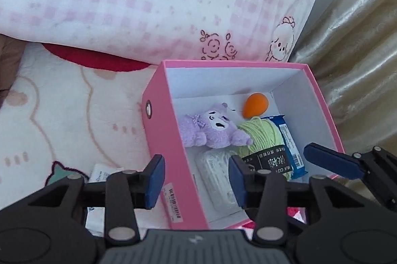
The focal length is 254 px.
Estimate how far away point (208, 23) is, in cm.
39.6
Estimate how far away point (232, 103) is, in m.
0.456
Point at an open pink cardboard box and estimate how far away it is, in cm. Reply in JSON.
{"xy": [160, 137], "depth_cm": 30.9}
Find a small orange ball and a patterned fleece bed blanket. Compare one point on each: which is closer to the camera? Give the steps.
Small orange ball: pixel (254, 105), depth ≈ 43.8 cm
Patterned fleece bed blanket: pixel (33, 130), depth ≈ 27.9 cm
Comparison: 27.9 < 43.8
Closer: patterned fleece bed blanket
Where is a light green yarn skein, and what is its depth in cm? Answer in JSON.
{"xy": [261, 135], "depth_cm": 35.7}
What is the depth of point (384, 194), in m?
0.135
